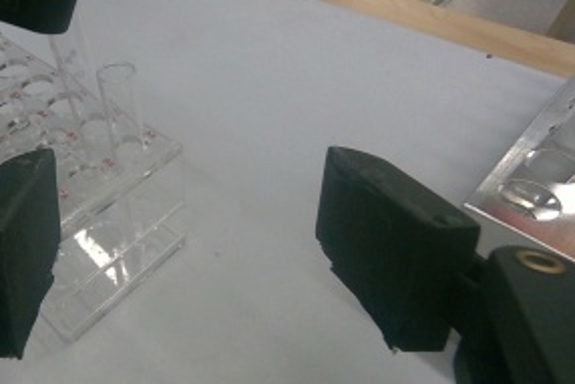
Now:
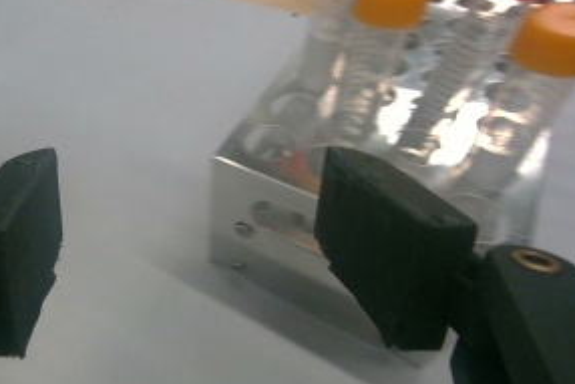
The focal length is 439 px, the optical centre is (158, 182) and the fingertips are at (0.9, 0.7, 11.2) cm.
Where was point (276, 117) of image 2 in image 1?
[527, 172]
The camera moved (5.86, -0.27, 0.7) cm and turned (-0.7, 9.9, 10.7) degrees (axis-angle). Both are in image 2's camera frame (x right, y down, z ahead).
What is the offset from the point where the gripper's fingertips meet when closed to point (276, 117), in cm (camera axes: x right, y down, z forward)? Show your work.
Match in image 1: (527, 172)
Lens distortion: small
With the camera's turn undone = (527, 172) rotated by (0.7, -9.9, -10.7) degrees = (406, 114)
Disparity in x = 406 - 276 = 130 px
Pixels from centre = 406 - 158 = 248 px
Depth = (focal length * move right - pixels from centre * move ahead) / disparity = (439 * 5.86 - 248 * 0.7) / 130 = (2572.54 - 173.6) / 130 = 2398.94 / 130 = 18.5 cm
Right of the camera = (x - centre x) * depth / focal length = (276 - 158) * 18.5 / 439 = 5.0 cm
Down from the camera = (y - centre y) * depth / focal length = (117 - 182) * 18.5 / 439 = -2.7 cm
From the fingertips = (right, down, depth) - fingertips = (5.0, -2.7, 18.5) - (0.9, 0.7, 11.2) = (4.1, -3.4, 7.3) cm
Between the fingers? no
